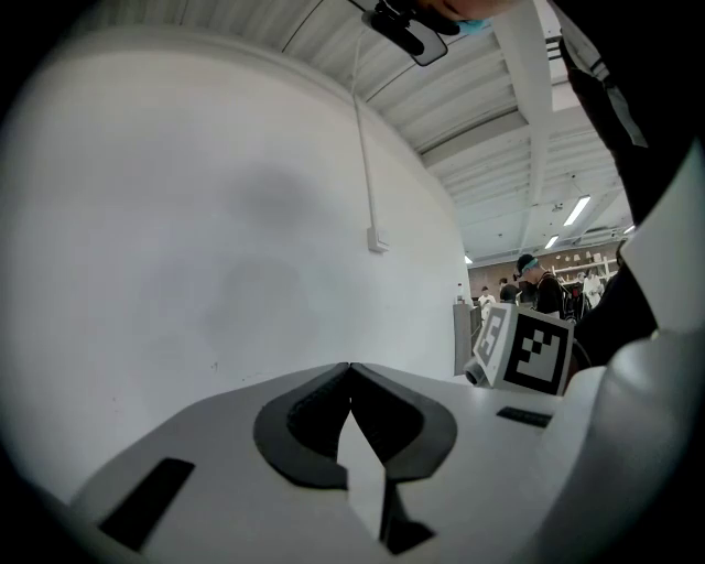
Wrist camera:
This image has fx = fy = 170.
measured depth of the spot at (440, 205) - 1.45 m
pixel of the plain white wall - (219, 219)
